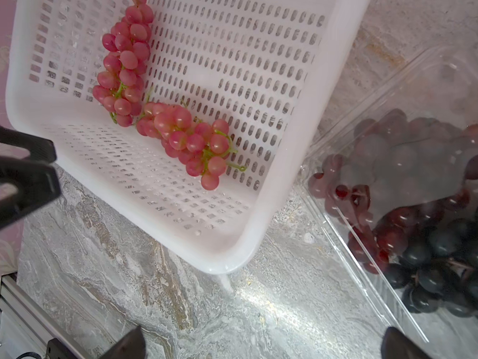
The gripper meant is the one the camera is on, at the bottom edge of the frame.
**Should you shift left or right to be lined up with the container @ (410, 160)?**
My answer: right.

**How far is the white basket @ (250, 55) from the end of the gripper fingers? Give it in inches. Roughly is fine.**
Approximately 10 in.

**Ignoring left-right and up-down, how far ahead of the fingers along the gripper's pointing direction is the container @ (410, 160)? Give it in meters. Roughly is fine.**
That'd be 0.09 m.

